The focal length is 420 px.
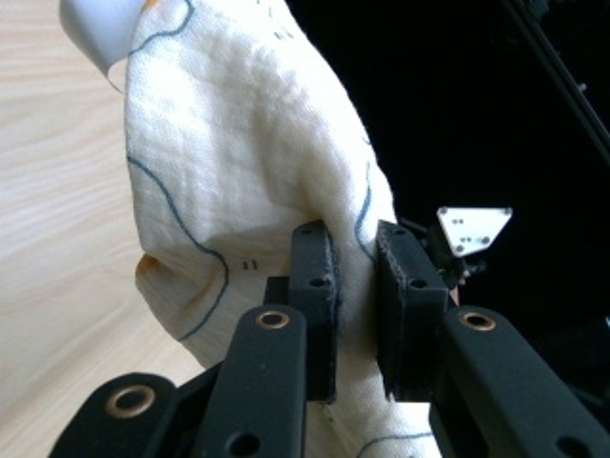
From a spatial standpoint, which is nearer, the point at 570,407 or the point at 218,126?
the point at 570,407

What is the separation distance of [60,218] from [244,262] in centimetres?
20.9

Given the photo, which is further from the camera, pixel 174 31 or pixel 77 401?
pixel 77 401

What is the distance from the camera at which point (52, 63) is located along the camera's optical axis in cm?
32.9

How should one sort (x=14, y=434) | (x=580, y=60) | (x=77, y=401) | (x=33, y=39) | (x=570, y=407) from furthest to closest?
1. (x=580, y=60)
2. (x=33, y=39)
3. (x=77, y=401)
4. (x=14, y=434)
5. (x=570, y=407)

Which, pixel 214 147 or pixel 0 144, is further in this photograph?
pixel 0 144

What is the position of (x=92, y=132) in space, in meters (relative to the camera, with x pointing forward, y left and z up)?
(0.325, 0.166, 0.075)

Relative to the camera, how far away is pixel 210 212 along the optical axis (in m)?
0.110

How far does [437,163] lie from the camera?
131.0 cm

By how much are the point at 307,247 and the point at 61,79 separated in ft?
1.079

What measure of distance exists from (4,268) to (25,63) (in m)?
0.171

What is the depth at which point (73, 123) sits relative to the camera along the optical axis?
315 millimetres

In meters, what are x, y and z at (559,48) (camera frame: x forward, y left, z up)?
(1.118, -0.702, 0.497)

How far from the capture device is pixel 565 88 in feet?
3.675

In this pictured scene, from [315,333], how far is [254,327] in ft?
0.050

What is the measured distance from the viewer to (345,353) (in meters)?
0.092

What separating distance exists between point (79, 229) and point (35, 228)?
0.085 feet

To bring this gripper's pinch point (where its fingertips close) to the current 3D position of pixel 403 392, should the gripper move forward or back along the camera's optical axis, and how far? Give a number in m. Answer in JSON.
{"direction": "back", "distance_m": 0.033}

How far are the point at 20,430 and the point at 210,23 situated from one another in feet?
0.697

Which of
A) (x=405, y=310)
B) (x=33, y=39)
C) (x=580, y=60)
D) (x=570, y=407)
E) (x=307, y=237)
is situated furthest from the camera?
(x=580, y=60)

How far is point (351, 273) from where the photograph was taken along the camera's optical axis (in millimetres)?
94

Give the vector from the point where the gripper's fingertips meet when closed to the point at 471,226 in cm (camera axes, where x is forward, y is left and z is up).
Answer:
(29.6, -15.5, 1.0)

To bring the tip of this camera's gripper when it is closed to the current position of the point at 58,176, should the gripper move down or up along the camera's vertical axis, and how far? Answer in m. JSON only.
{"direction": "up", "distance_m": 0.043}

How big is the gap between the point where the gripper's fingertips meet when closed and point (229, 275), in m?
0.035

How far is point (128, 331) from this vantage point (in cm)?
26.7

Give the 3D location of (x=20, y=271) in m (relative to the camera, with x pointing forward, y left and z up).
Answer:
(0.237, 0.162, -0.024)

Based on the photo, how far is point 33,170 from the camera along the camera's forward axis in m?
0.272
